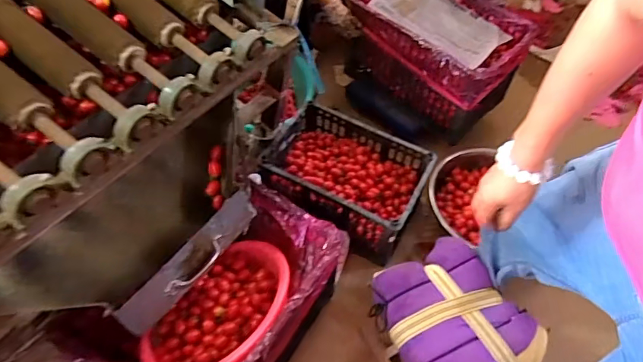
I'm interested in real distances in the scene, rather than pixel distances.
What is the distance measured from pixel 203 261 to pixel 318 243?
0.27 metres

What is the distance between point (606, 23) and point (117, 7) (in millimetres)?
815

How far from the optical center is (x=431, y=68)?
1346 mm

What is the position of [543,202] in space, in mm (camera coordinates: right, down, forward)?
(344, 34, 683)

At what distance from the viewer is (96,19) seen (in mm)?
846

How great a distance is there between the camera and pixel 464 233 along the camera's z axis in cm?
132.2

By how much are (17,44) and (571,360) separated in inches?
55.86

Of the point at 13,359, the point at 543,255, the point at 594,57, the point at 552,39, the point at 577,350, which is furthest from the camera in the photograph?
the point at 552,39

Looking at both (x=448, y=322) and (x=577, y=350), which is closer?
(x=448, y=322)

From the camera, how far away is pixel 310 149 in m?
1.39

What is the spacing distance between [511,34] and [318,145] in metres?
0.71

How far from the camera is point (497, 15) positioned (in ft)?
4.73

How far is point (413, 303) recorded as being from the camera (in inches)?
39.55

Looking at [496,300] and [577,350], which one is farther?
[577,350]

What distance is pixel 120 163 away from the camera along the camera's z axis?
2.469ft

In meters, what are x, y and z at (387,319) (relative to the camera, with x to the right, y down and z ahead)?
(0.148, 0.306, 1.003)

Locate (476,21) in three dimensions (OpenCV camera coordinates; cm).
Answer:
(49.8, -50.8, 143.0)

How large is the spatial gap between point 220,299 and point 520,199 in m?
0.74

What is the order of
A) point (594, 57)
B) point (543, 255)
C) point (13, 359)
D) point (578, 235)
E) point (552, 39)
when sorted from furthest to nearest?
1. point (552, 39)
2. point (13, 359)
3. point (543, 255)
4. point (578, 235)
5. point (594, 57)

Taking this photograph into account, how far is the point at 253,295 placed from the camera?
1.08m

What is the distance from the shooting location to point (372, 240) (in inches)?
50.08

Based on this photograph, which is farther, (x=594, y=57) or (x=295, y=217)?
(x=295, y=217)

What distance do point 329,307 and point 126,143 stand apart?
0.70m
